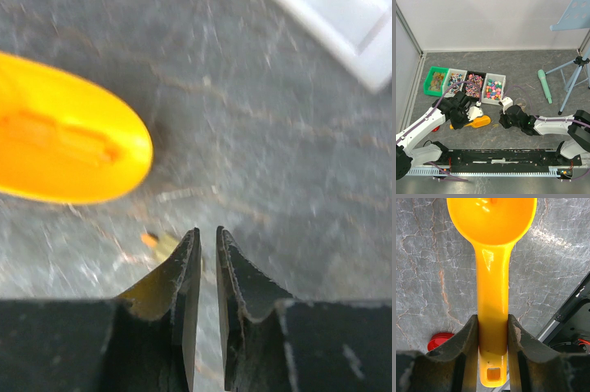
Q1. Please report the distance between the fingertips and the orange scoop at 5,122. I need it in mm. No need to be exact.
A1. 117 mm

